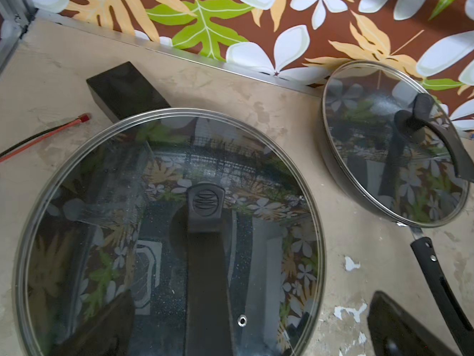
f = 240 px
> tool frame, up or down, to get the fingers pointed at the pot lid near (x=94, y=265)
Go down.
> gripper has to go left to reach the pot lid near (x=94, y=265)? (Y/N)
Y
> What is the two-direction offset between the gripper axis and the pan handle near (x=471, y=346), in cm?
Shift 25.2 centimetres right and 20.7 centimetres down.
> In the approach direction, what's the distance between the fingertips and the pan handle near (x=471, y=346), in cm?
9.8 centimetres more.
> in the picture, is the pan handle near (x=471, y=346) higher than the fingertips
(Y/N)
N.
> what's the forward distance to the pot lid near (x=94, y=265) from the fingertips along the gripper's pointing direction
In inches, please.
Something like 4.0 inches.
